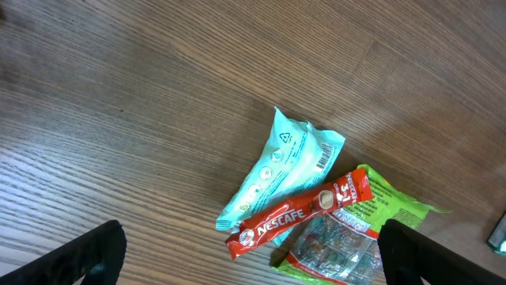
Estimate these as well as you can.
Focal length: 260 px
how far away is the barcode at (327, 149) from the gripper's fingertips in x, y and z? use metres and camera axes x right, y down, z forward, measuring from the fingertips. -> (0.071, -0.028, 0.146)
